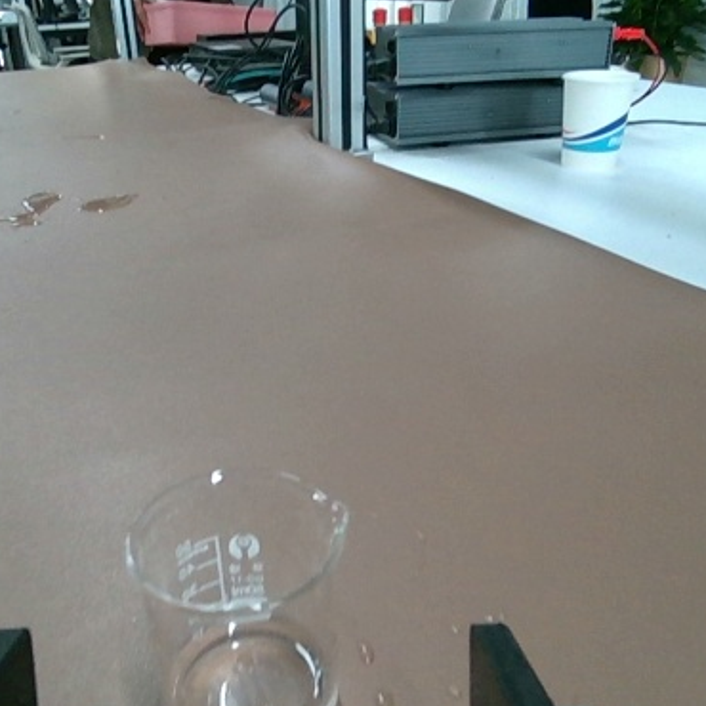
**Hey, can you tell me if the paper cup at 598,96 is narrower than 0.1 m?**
yes

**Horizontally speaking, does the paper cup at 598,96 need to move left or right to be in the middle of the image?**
left

